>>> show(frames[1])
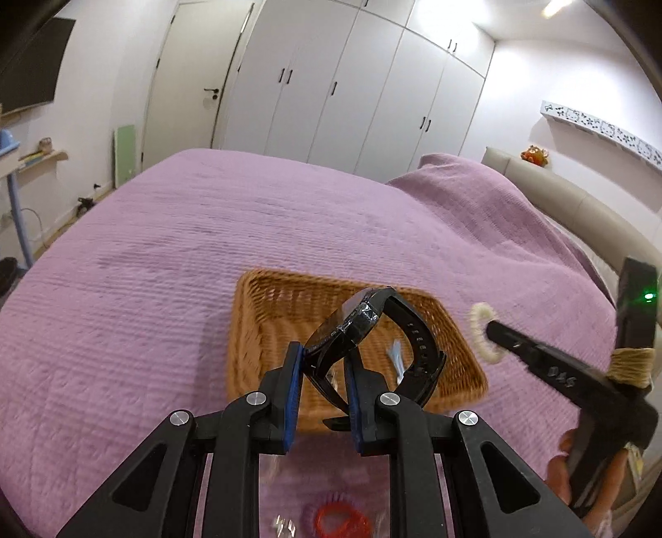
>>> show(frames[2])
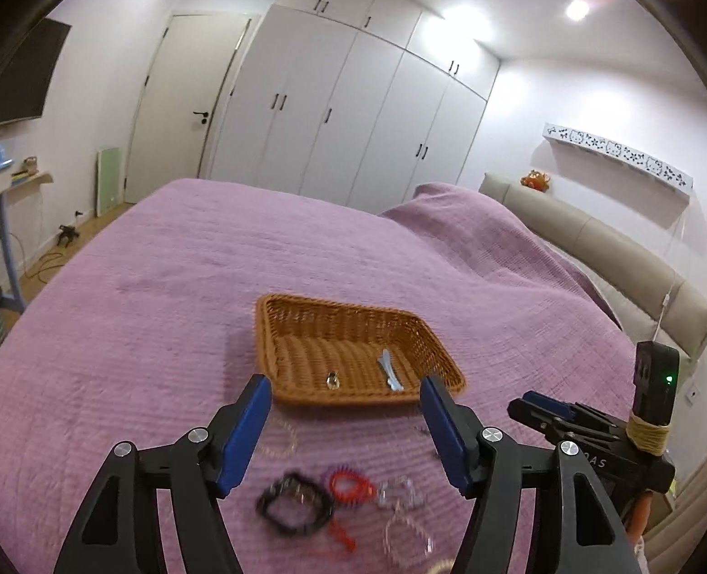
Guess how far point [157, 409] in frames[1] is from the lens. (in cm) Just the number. 17.8
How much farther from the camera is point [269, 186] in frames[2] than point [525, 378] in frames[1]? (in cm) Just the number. 164.4
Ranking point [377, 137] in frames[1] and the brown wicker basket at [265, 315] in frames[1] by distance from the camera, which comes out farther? point [377, 137] in frames[1]
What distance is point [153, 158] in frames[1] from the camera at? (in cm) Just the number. 199.5
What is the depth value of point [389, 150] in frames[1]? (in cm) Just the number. 194.2
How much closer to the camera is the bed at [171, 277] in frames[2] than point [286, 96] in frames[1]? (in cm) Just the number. 109.9
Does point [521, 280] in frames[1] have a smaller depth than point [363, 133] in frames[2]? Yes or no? yes
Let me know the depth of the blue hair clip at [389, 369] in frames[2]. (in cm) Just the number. 39.4
